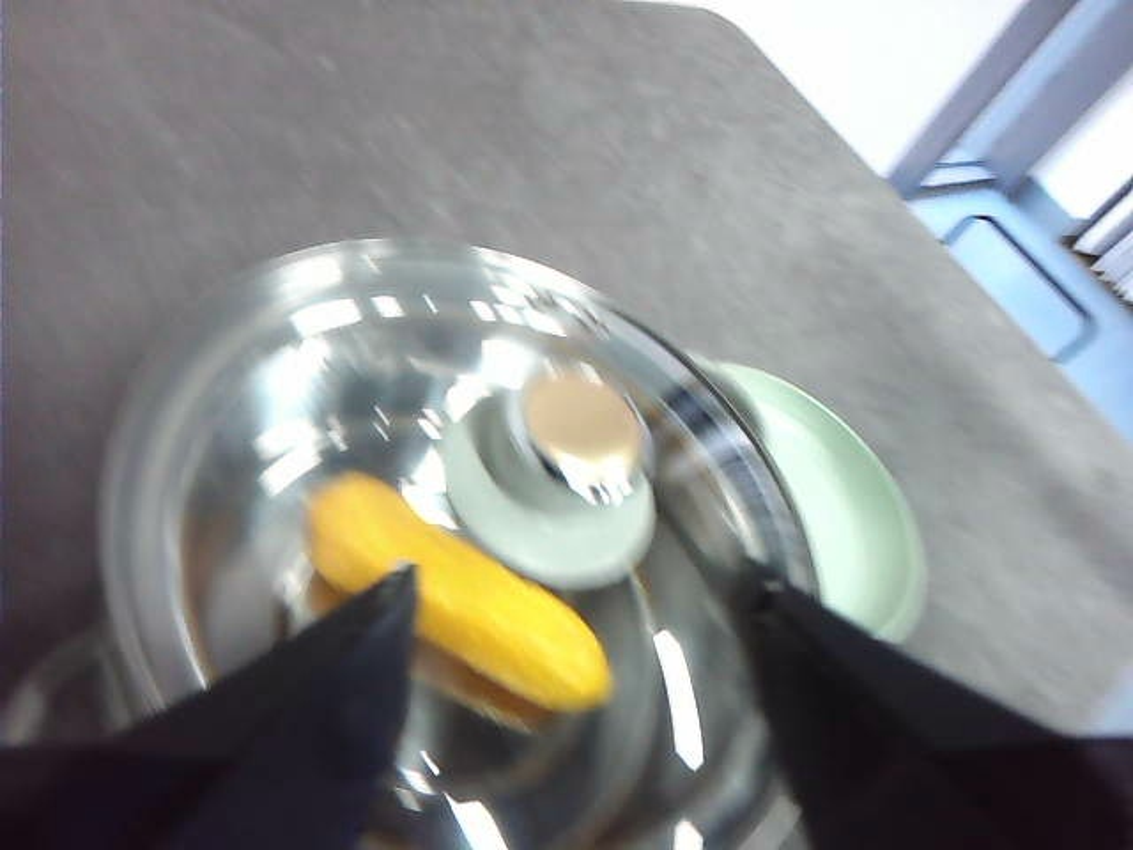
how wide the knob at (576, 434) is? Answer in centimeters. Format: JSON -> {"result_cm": 4}
